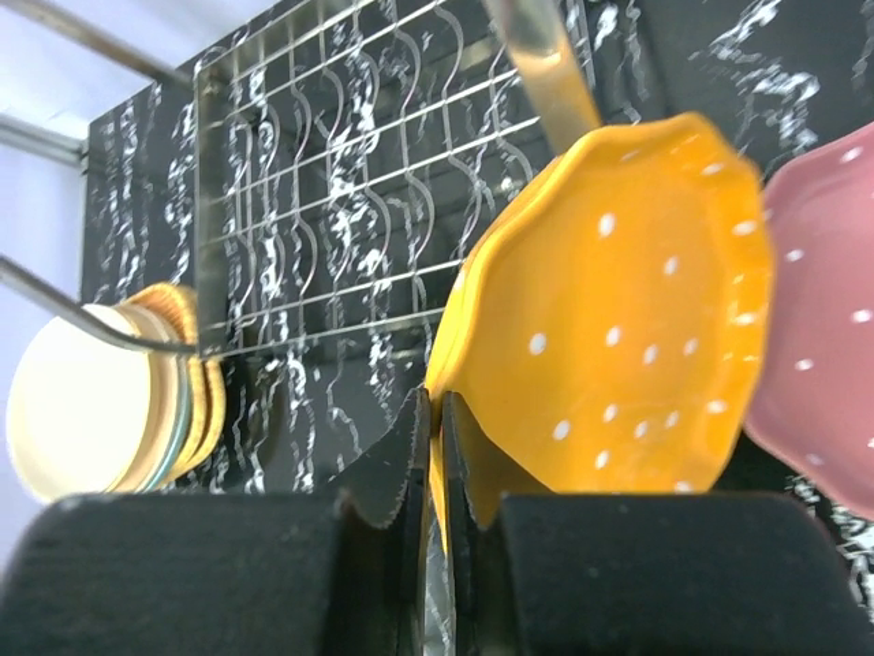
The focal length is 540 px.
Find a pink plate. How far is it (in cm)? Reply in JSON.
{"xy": [811, 410], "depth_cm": 26.5}
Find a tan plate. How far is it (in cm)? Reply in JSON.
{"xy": [79, 413], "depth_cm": 55.4}
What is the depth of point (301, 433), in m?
0.493
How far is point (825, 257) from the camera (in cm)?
27.2
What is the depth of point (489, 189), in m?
0.413
